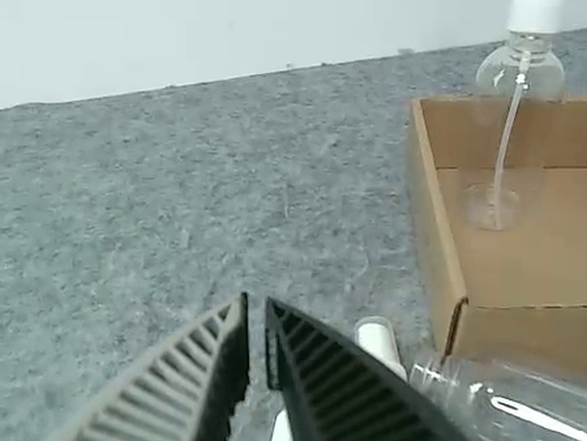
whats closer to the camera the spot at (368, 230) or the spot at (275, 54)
the spot at (368, 230)
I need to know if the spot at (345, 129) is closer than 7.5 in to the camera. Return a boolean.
false
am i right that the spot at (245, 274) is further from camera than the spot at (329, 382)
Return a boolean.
true
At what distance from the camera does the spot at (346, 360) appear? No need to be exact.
4 in
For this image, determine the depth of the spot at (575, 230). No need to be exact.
11 in
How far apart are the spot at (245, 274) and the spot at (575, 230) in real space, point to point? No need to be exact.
6 in
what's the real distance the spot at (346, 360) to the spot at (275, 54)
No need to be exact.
14 in
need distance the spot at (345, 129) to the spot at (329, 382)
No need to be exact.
11 in
